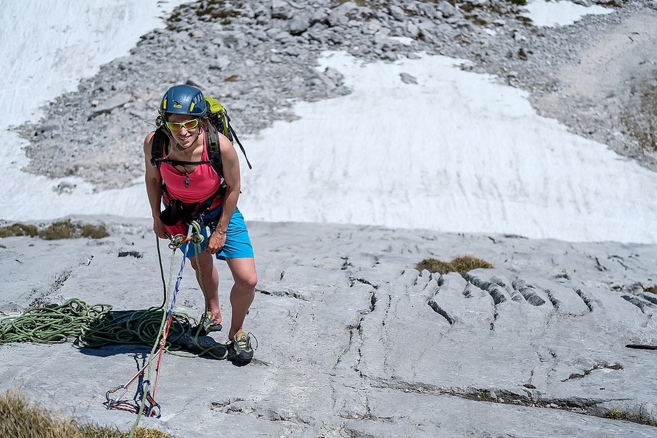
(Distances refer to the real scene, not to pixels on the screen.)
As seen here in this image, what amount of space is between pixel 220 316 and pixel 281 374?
1.14 metres

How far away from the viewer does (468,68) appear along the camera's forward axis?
24203 mm

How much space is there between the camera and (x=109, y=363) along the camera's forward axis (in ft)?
19.2

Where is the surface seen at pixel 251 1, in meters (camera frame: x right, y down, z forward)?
(-3.44, -9.76, 27.26)

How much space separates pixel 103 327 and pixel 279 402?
232 centimetres

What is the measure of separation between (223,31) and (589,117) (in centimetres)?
1495

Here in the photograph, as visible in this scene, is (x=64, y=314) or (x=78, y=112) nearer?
(x=64, y=314)

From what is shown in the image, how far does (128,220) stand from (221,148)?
1178 centimetres

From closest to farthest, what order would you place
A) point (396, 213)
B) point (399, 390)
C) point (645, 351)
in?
1. point (399, 390)
2. point (645, 351)
3. point (396, 213)

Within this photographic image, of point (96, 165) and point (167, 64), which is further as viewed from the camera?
point (167, 64)

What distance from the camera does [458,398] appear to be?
19.4 ft

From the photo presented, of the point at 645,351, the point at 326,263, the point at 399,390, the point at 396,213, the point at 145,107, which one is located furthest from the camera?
the point at 145,107

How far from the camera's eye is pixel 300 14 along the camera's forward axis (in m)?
26.3

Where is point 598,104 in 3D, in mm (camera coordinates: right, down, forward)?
(10131, -4305, 22720)

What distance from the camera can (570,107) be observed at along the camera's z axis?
73.9ft

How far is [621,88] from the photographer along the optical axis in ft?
77.0

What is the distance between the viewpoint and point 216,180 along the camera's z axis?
556 centimetres

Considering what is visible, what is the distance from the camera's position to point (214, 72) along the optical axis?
23.4m

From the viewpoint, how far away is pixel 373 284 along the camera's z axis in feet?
28.8

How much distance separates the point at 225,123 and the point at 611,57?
78.5 feet

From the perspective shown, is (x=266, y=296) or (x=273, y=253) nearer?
(x=266, y=296)

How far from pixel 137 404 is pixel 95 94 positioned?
20369mm

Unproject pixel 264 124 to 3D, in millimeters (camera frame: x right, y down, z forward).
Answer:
(-2229, -3282, 21085)
